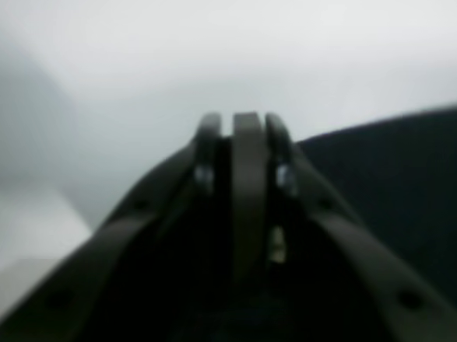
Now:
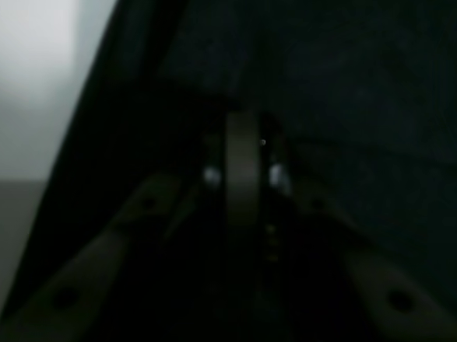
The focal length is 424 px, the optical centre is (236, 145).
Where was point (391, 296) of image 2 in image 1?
on the gripper
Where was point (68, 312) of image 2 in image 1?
on the gripper
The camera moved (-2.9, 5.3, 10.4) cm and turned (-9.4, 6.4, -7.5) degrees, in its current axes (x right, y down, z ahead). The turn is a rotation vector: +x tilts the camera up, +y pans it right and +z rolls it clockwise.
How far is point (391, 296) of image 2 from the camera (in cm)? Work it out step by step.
Match in image 1: it moves with the camera, so can't triangulate
Estimated depth ~ 6.4 cm
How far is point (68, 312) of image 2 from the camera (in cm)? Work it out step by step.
Match in image 1: it moves with the camera, so can't triangulate
Estimated depth ~ 6.0 cm
